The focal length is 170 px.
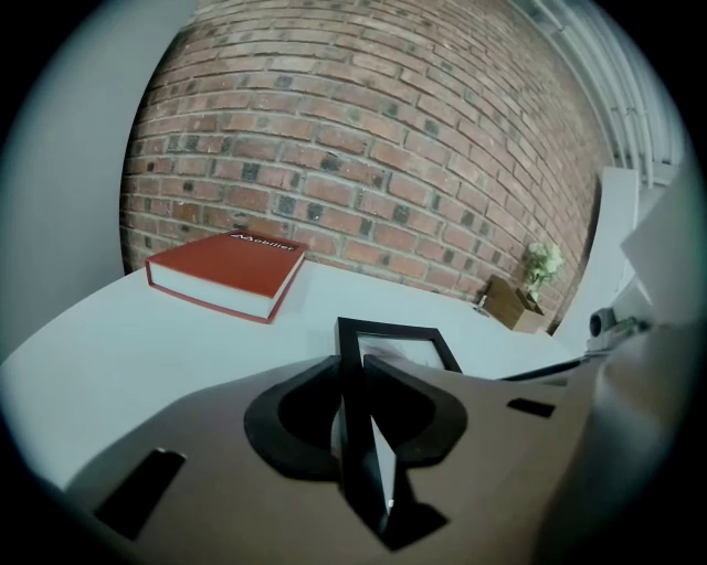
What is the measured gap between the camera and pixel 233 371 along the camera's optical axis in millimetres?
98

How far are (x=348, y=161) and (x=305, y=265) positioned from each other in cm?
24.3

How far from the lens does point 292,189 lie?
0.322m

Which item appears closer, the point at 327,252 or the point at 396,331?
the point at 396,331

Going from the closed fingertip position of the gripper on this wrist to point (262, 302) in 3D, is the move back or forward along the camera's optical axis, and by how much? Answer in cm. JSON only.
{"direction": "forward", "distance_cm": 3.8}

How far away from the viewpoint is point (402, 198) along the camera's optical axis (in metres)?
0.352

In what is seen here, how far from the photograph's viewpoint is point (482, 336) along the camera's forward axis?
278 mm

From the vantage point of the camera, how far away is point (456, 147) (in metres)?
0.309

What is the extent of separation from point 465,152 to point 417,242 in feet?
0.907

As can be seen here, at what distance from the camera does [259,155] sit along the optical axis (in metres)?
0.284

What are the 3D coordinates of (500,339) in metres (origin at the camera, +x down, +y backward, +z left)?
(0.135, -0.285, -0.332)

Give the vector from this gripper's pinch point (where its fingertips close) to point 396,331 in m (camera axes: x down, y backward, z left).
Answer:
(-0.011, -0.019, -0.028)

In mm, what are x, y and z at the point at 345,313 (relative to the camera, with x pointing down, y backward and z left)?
(48, -222, 8)

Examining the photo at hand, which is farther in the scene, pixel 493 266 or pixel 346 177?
pixel 493 266

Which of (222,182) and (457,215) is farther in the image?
(457,215)

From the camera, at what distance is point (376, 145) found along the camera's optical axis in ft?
0.992

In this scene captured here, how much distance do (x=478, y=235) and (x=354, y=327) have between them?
0.488 m

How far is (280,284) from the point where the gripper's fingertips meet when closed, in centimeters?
11.6

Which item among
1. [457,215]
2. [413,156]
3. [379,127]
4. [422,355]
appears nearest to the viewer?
[422,355]

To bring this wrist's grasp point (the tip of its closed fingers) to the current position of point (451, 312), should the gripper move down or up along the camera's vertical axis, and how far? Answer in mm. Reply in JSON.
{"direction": "down", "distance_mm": 26}

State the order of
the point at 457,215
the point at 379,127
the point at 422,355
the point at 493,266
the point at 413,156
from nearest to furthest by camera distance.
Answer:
the point at 422,355
the point at 379,127
the point at 413,156
the point at 457,215
the point at 493,266

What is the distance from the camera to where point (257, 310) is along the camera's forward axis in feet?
0.499

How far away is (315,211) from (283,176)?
0.105 meters

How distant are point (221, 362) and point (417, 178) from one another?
455 millimetres

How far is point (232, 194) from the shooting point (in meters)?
0.307

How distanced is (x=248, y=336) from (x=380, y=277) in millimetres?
339

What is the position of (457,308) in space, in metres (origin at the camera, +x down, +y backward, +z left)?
(0.079, -0.394, -0.282)
